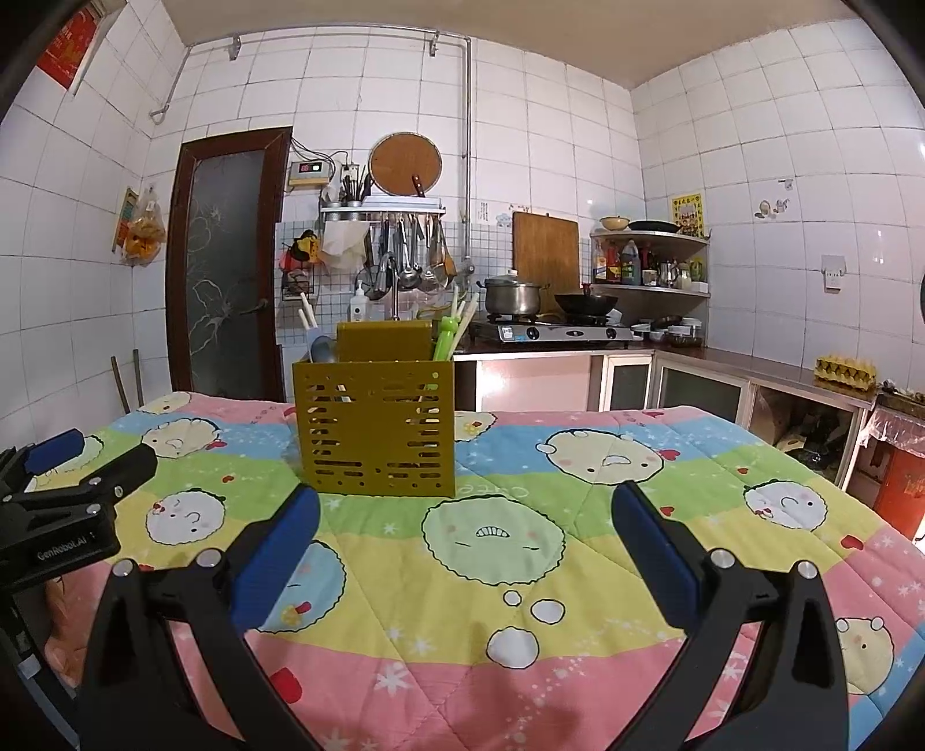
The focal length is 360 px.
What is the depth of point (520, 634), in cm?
16.5
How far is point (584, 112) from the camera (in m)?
1.779
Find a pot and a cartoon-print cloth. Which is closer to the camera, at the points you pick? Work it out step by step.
Pot: at (509, 296), depth ≈ 144.8 cm
Cartoon-print cloth: at (496, 616), depth ≈ 18.1 cm
Depths: 18.1 < 144.8
Closer: cartoon-print cloth
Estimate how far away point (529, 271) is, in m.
1.839
